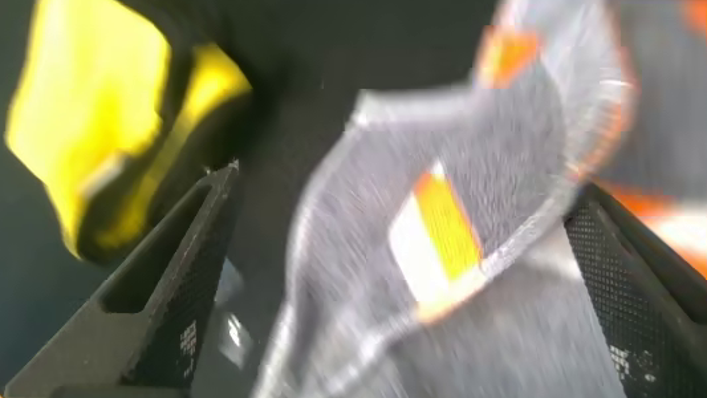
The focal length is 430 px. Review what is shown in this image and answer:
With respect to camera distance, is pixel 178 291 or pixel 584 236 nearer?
pixel 178 291

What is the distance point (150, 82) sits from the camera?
227 mm

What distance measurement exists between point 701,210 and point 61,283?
15.83 inches

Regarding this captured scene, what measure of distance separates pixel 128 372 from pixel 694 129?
0.187m

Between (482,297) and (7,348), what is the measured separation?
0.411 m

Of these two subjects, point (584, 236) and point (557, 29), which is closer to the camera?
point (584, 236)

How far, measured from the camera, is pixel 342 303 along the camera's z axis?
0.216 meters

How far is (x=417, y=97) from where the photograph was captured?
202mm

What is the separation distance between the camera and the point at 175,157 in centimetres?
22.4

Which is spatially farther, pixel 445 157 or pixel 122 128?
pixel 122 128

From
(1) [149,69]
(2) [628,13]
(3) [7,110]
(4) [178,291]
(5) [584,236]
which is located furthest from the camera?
(3) [7,110]

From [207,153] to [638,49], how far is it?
0.202m

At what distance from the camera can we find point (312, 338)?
22.4 cm

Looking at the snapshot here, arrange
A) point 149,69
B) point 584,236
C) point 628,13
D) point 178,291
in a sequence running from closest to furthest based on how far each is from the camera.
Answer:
point 178,291
point 584,236
point 628,13
point 149,69

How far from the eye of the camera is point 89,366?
0.067 meters

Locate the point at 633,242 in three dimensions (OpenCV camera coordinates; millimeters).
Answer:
(63, 10, 94)

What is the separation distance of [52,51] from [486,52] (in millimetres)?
258

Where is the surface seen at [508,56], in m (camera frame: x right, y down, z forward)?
(0.065, -0.060, 0.179)

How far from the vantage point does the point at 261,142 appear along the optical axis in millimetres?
245

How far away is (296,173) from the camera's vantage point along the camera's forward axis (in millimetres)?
235

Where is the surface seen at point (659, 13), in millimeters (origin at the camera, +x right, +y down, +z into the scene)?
(113, -68, 155)

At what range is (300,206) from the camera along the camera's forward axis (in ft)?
0.770

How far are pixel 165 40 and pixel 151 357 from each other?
0.189 m
